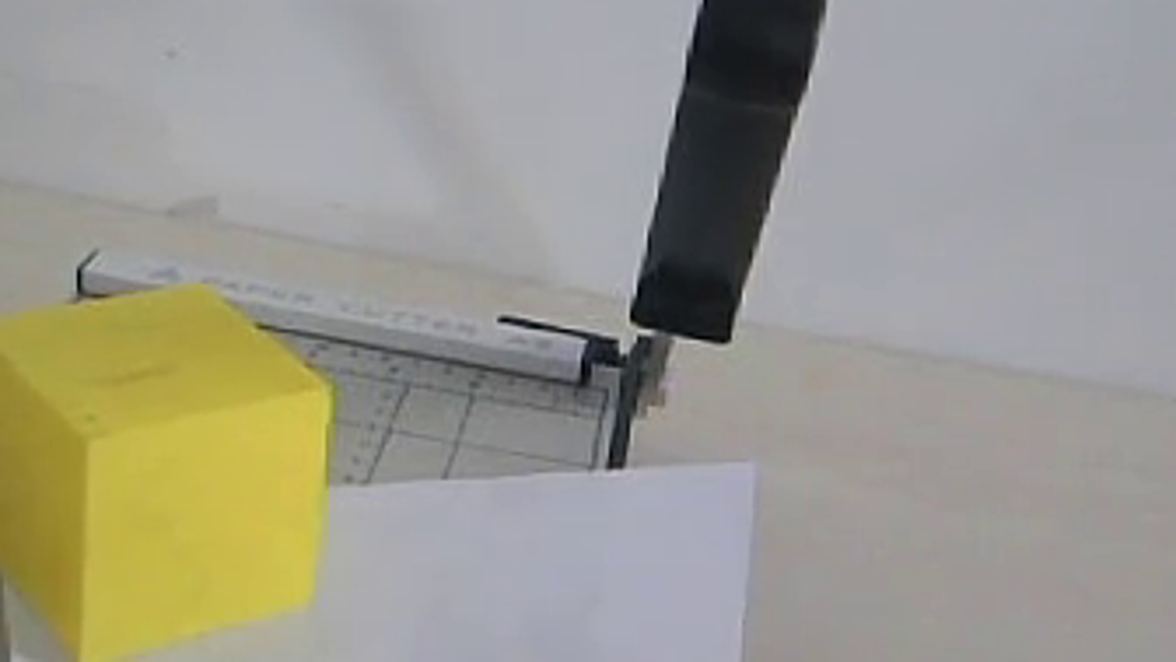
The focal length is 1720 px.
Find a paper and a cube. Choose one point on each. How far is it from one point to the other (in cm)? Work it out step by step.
Paper: at (572, 590), depth ≈ 43.1 cm
Cube: at (152, 432), depth ≈ 36.2 cm
Difference in the image plane ≈ 9.9 cm
Depth difference = 43.1 - 36.2 = 6.9 cm
Distance = sqrt(difference in the image plane^2 + depth difference^2) = sqrt(9.9^2 + 6.9^2) = 12.1 cm
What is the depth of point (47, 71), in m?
0.689
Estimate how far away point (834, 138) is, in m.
0.640
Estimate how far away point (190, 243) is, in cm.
68.8
